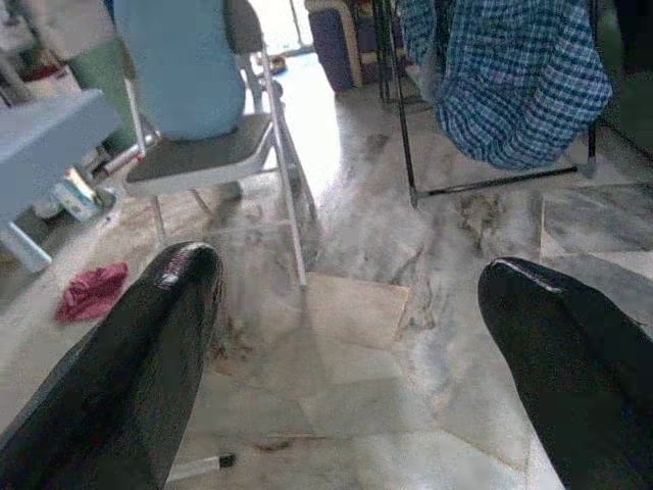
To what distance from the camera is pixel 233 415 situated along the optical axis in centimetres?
88.5

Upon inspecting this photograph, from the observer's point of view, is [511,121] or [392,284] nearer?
[511,121]

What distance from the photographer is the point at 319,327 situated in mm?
1018

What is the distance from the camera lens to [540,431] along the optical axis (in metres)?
0.080

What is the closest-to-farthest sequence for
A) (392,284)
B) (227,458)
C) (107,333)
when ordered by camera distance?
(107,333)
(227,458)
(392,284)

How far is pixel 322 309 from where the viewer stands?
1058 mm

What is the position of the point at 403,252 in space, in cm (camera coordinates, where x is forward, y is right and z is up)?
(115.7, 19.9, -2.7)

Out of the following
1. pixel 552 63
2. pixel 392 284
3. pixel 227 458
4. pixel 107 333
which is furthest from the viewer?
pixel 392 284

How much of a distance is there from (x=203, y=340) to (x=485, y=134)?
751mm

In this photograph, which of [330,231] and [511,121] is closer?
[511,121]

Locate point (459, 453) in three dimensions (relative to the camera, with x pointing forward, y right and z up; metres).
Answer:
(0.754, 0.233, -0.385)

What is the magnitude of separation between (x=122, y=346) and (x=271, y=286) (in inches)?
43.62

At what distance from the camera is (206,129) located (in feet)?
3.438

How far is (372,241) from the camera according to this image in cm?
122.1

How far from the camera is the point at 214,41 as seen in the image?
3.190 ft

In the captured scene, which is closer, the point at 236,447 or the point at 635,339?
the point at 635,339

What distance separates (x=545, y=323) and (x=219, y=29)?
1082mm

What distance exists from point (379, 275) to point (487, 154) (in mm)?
456

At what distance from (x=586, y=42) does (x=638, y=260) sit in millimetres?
615

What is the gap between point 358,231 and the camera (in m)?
1.267

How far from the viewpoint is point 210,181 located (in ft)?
3.030

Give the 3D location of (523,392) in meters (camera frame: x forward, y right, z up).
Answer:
(0.086, 0.040, -0.031)

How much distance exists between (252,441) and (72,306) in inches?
30.40
